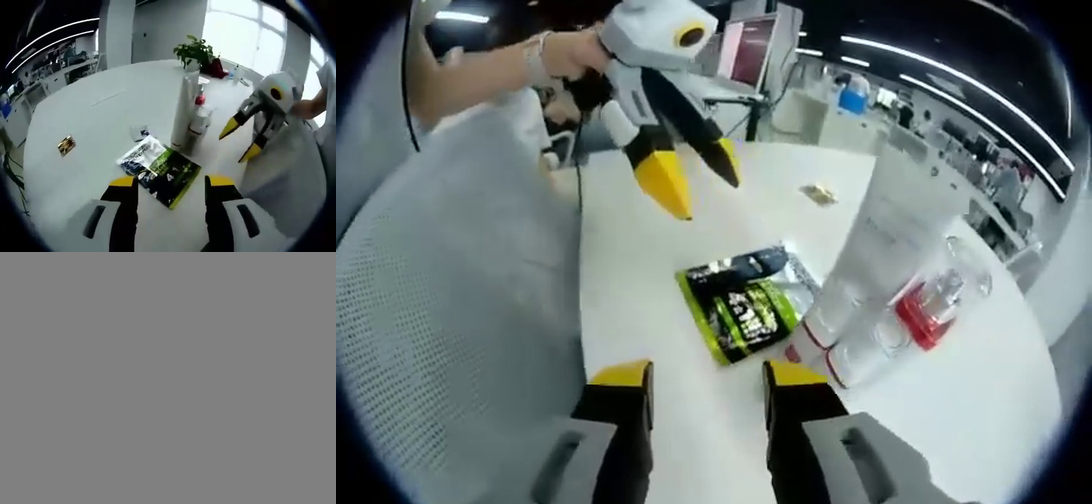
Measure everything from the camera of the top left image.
(1) I need to know which of the red pump at (x=200, y=99) and the white sachet at (x=137, y=155) is farther from the camera.
Solution: The white sachet
(2) 3 cm wide hole, the small dark sachet at (x=139, y=133) pass or not
Solution: No
(3) what depth is the potted plant at (x=195, y=51) at
Solution: About 75.4 cm
(4) depth from camera for the tall white tube at (x=183, y=107)
Solution: About 18.0 cm
